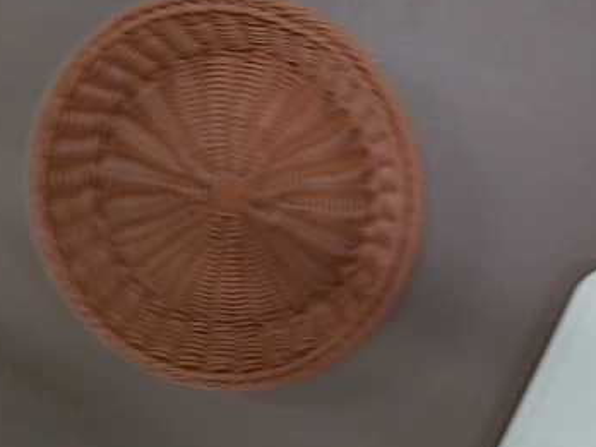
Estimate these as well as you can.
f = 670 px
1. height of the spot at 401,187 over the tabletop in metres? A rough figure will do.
0.06 m
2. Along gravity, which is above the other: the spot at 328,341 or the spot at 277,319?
The spot at 328,341
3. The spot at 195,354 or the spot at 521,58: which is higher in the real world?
The spot at 195,354
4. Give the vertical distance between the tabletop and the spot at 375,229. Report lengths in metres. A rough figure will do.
0.03 m
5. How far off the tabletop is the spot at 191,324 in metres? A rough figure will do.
0.02 m
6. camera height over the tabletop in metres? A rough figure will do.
0.53 m
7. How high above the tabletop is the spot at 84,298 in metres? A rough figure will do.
0.05 m
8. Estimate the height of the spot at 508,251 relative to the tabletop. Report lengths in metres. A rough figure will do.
0.00 m
